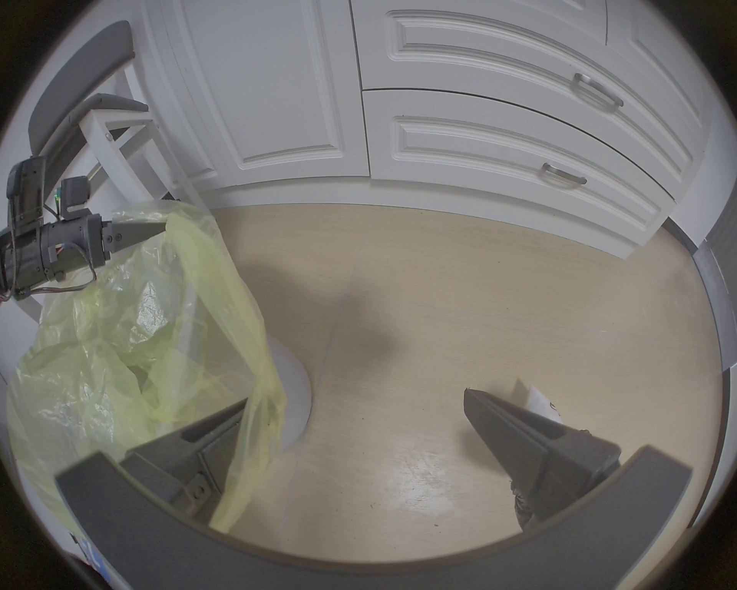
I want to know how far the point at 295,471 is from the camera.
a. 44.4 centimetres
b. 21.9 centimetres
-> b
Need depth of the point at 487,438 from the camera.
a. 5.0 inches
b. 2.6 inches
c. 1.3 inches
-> b
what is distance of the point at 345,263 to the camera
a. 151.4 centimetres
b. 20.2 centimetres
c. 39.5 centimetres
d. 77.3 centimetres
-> c
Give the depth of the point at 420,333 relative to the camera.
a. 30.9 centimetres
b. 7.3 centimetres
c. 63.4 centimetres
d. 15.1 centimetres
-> a
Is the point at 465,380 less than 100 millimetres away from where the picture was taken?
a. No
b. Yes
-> a
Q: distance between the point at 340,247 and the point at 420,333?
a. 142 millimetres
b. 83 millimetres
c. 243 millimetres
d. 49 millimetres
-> c
